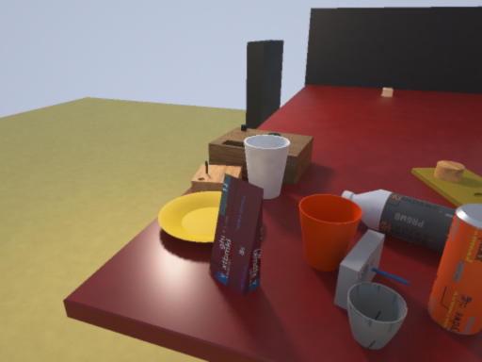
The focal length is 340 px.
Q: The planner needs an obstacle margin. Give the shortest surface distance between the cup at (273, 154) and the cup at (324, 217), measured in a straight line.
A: ~14.8 centimeters
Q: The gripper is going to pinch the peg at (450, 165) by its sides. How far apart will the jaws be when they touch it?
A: ~5.1 centimeters
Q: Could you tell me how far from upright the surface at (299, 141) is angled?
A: ~90°
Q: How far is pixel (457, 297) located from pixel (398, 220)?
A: ~16.5 centimeters
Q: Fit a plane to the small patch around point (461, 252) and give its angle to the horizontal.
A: ~90°
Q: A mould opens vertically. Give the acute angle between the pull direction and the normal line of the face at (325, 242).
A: ~79°
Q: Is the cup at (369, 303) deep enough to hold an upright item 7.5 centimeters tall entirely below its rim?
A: no
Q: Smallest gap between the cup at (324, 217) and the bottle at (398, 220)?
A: ~7.2 centimeters
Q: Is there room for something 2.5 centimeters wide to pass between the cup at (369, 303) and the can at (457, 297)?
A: yes
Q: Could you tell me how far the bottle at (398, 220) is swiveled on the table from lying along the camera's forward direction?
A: ~51°
